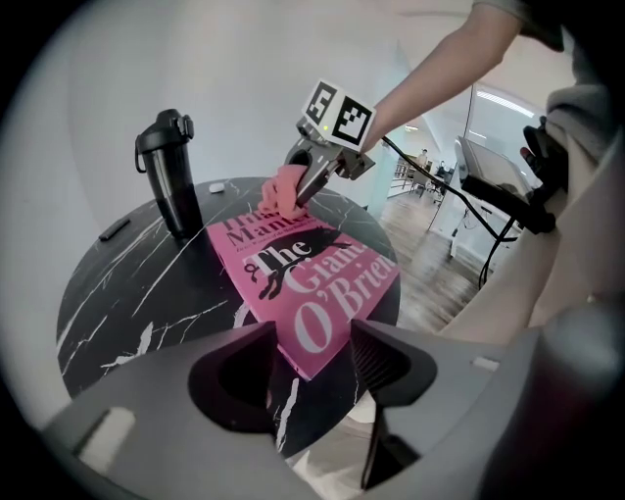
* **nearer the camera, the surface at (430, 219) or the pink cloth at (285, 186):** the pink cloth at (285, 186)
* **the pink book at (308, 275)/the surface at (299, 124) farther from lens:** the surface at (299, 124)
* **the surface at (267, 353) depth from viewpoint:** 0.075 m
* **line length the pink cloth at (285, 186) to the pink book at (308, 275):** 0.144 m
* **the surface at (348, 324) depth:** 0.115 m
* **the surface at (435, 231) or the surface at (314, 375) nearer camera:** the surface at (314, 375)
